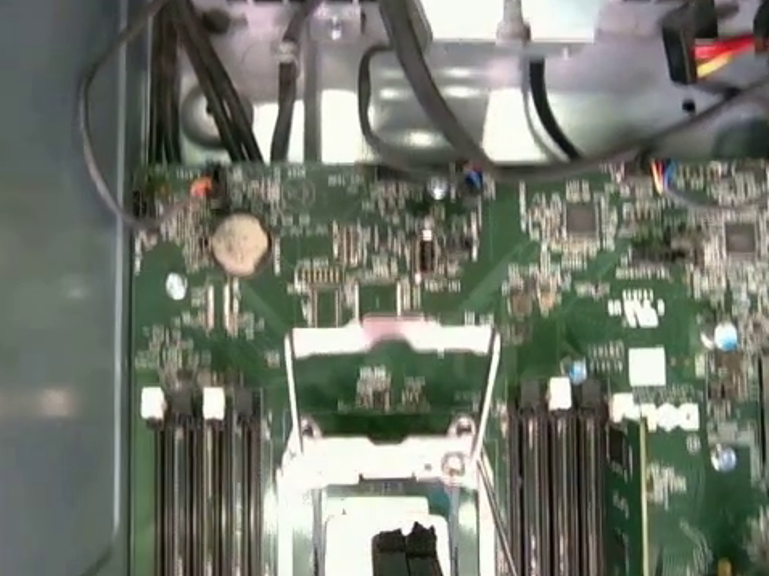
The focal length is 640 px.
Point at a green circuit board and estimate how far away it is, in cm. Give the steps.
Position in the image: (634, 309)
Edges: (134, 409), (762, 414)
Size in the image = √((762 − 134)² + (414 − 409)²) = 628 px
True size ≈ 21.9 cm
Depth = focal length × true size ÷ size in the image = 640 × 21.9 ÷ 628 = 22.3 cm
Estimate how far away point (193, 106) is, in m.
0.249
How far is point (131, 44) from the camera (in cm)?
22.9
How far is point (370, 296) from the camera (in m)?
0.229
